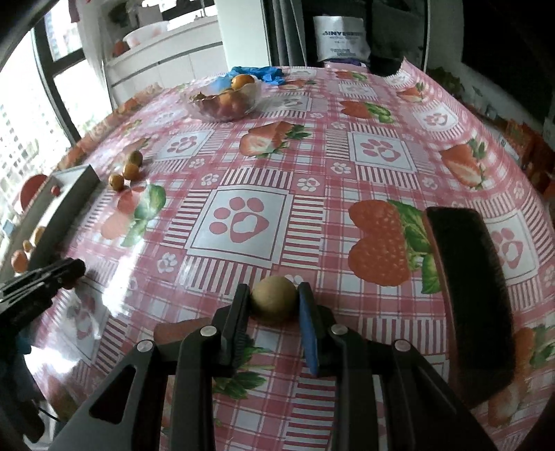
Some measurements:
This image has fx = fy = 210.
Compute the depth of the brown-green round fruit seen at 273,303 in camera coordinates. 10.3cm
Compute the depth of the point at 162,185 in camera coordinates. 20.8cm
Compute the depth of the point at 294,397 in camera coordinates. 9.3cm
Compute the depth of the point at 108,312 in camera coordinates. 13.0cm
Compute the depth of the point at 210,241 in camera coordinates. 15.7cm
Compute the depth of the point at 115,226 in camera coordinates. 18.4cm
